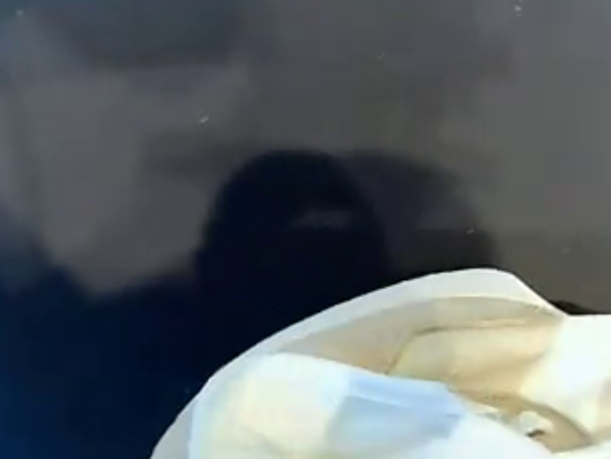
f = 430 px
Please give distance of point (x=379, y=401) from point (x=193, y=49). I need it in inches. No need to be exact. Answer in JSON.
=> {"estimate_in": 5}
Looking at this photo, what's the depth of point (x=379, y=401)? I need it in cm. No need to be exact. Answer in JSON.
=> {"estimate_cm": 10}
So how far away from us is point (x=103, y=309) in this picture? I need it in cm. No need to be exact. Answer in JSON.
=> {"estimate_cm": 14}
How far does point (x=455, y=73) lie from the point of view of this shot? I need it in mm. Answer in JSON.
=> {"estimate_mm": 160}
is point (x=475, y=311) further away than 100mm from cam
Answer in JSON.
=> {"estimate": true}
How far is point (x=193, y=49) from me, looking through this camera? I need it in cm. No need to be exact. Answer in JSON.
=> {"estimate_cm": 15}
